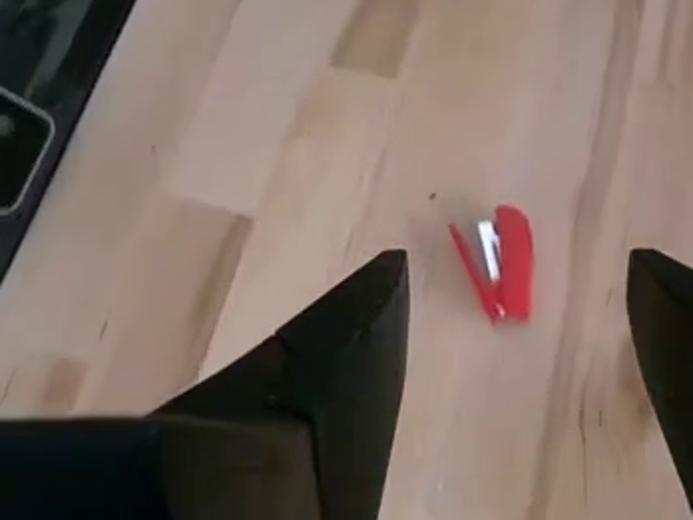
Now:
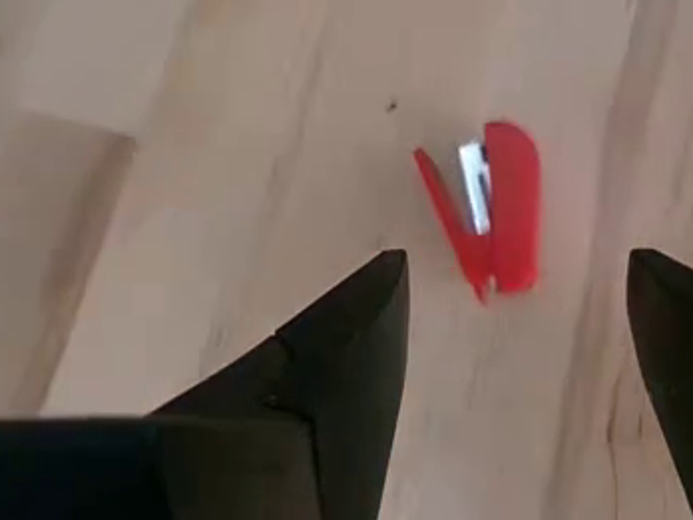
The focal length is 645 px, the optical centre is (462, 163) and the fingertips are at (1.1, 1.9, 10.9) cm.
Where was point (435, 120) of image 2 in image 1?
[462, 205]
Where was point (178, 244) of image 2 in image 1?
[281, 292]
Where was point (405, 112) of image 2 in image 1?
[442, 199]
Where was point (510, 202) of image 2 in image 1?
[513, 260]
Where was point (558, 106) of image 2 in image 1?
[544, 197]
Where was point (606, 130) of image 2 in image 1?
[576, 215]
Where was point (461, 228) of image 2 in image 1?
[481, 279]
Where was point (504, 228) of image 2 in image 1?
[509, 279]
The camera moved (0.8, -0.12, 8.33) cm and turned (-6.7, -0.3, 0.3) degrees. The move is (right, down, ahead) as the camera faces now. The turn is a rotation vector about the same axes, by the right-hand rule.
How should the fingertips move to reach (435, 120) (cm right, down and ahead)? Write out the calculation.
Match in image 1: (462, 205)
Lens distortion: small
With the camera's turn undone = (462, 205) rotated by (6.7, 0.3, -0.3) degrees = (465, 129)
Parallax in x = 465 - 435 = 30 px
Pixels from centre = 465 - 462 = 3 px
Depth = (focal length × move right - pixels from centre × move ahead) / parallax = (645 × 0.8 - 3 × 8.33) / 30 = (516 - 24.99) / 30 = 491.01 / 30 = 16.4 cm
Right of the camera = (x - centre x) × depth / focal length = (435 - 462) × 16.4 / 645 = -0.7 cm
Down from the camera = (y - centre y) × depth / focal length = (120 - 163) × 16.4 / 645 = -1.1 cm
From the fingertips = (right, down, depth) - fingertips = (-0.7, -1.1, 16.4) - (1.1, 1.9, 10.9) = (-1.8, -3.0, 5.5) cm
Between the fingers? no
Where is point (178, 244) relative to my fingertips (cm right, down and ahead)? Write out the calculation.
Match in image 1: (281, 292)
Lens distortion: small
With the camera's turn undone = (281, 292) rotated by (6.7, 0.3, -0.3) degrees = (288, 216)
Parallax in x = 288 - 178 = 110 px
Pixels from centre = 288 - 462 = -174 px
Depth = (focal length × move right - pixels from centre × move ahead) / parallax = (645 × 0.8 - (-174) × 8.33) / 110 = (516 - (-1449.42)) / 110 = 1965.42 / 110 = 17.9 cm
Right of the camera = (x - centre x) × depth / focal length = (178 - 462) × 17.9 / 645 = -7.9 cm
Down from the camera = (y - centre y) × depth / focal length = (244 - 163) × 17.9 / 645 = 2.2 cm
From the fingertips = (right, down, depth) - fingertips = (-7.9, 2.2, 17.9) - (1.1, 1.9, 10.9) = (-9.0, 0.3, 7.0) cm
Between the fingers? no
